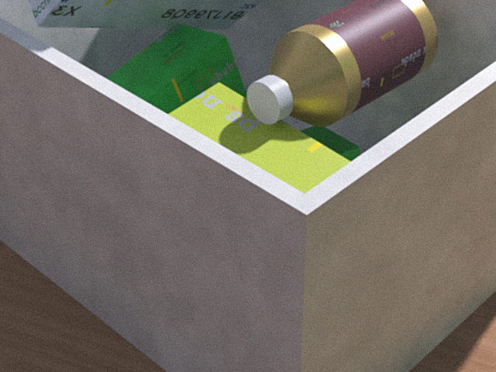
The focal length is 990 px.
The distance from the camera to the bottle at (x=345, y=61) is 65.1 centimeters.
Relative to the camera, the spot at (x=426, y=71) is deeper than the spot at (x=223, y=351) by 15.9 centimeters.
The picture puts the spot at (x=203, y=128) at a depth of 65.4 centimeters.
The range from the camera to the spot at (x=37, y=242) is 76.3 centimeters.
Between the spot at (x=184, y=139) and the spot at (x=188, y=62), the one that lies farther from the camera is the spot at (x=188, y=62).
